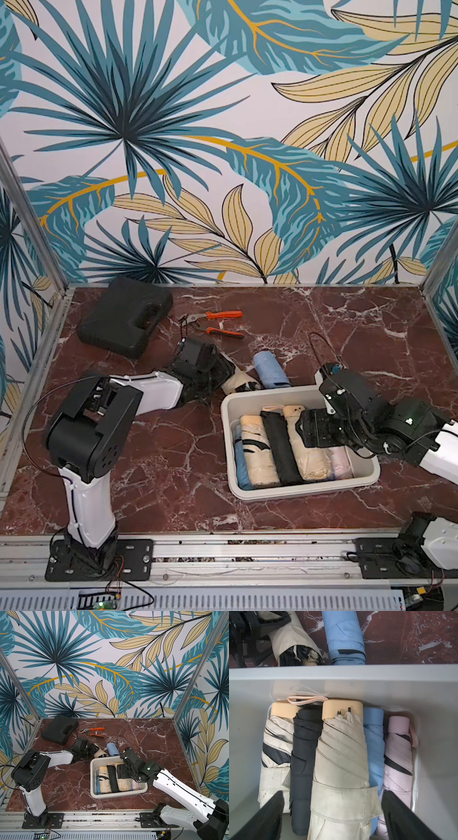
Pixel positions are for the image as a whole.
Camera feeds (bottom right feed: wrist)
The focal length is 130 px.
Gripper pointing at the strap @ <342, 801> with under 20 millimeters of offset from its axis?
No

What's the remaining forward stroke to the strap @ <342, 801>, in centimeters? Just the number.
2.1

